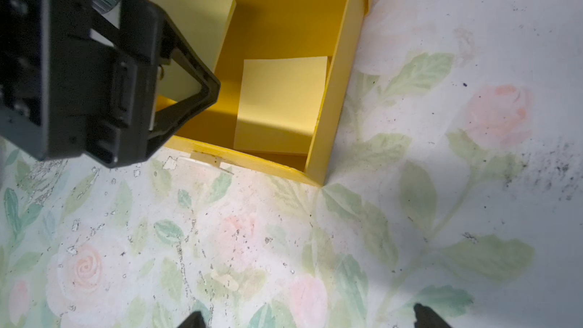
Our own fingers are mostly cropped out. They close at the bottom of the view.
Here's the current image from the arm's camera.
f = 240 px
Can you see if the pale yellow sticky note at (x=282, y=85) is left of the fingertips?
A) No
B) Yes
B
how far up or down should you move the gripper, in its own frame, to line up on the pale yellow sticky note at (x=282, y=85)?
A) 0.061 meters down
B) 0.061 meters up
B
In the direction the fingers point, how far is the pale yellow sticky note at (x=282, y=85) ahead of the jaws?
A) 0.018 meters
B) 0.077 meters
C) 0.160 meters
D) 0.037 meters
C
